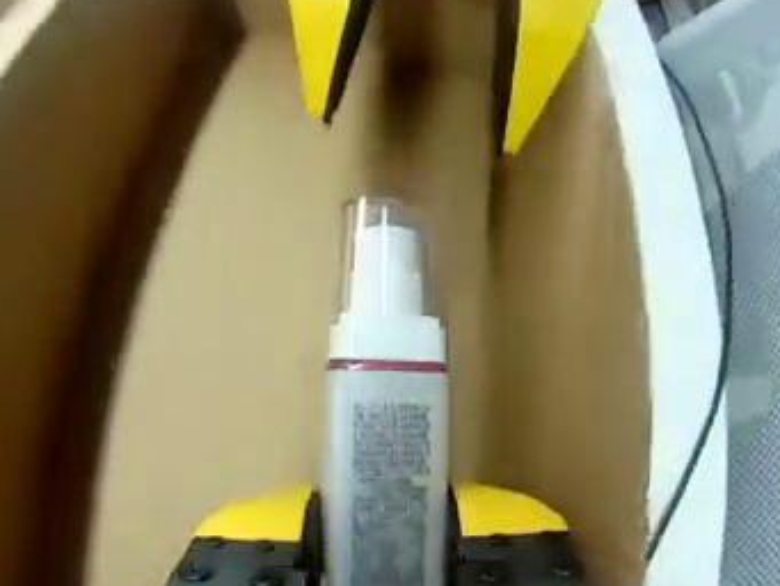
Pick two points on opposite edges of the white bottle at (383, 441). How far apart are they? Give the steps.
Actual size ≈ 2.6 cm
Edge pixels: (325, 441), (447, 441)
Size in the image = 447 - 325 = 122 px
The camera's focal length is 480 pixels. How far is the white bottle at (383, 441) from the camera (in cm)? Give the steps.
Depth = focal length × actual size / size in the image = 480 × 2.6 / 122 = 10.2 cm
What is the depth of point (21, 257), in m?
0.106
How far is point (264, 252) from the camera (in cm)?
17.0
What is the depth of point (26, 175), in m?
0.102
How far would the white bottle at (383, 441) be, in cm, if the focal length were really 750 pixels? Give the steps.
Depth = focal length × actual size / size in the image = 750 × 2.6 / 122 = 16.0 cm
